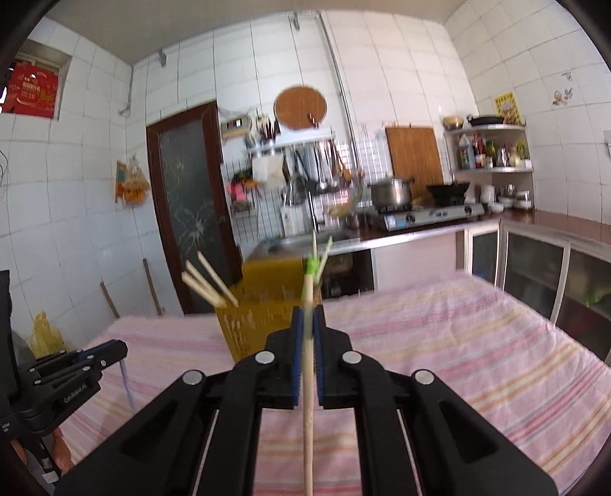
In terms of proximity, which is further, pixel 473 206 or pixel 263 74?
pixel 263 74

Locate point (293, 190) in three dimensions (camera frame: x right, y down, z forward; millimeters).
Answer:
(-84, -383, 1483)

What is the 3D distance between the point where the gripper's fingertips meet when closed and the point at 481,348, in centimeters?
31.4

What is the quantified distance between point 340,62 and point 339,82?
215 mm

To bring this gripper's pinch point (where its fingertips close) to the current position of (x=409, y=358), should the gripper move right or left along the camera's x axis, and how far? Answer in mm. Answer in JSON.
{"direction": "right", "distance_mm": 152}

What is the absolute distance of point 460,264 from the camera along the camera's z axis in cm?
118.2

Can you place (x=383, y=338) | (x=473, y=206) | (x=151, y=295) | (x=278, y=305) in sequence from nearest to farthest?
1. (x=278, y=305)
2. (x=383, y=338)
3. (x=473, y=206)
4. (x=151, y=295)

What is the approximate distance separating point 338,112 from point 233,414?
177.3 cm

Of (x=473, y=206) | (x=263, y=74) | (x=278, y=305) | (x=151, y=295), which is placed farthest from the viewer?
(x=151, y=295)

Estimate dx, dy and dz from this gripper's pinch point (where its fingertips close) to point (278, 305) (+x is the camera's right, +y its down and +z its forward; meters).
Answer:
(-0.038, 0.037, 0.175)

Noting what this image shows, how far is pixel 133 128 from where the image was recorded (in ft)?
4.606

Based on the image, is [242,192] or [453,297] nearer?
[453,297]

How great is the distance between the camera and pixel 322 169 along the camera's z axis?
1503 mm

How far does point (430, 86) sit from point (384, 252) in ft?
5.192

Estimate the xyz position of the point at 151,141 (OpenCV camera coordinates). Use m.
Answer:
(-1.261, -0.884, 1.455)

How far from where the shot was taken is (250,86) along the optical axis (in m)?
1.402

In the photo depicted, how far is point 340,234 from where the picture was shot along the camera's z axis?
4.449 feet

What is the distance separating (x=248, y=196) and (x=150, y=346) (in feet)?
4.228

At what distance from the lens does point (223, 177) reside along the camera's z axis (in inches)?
60.98

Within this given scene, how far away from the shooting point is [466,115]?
148.1 centimetres

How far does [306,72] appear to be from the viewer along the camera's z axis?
1392mm

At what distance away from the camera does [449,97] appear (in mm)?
1448

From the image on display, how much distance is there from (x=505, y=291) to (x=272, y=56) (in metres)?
2.384

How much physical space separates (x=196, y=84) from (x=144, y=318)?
5.782ft

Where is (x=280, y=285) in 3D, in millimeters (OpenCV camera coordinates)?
(-42, 57, 380)

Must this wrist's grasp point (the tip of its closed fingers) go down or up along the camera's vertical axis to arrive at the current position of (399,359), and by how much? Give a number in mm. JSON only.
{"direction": "down", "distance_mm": 128}

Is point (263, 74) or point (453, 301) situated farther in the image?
point (263, 74)
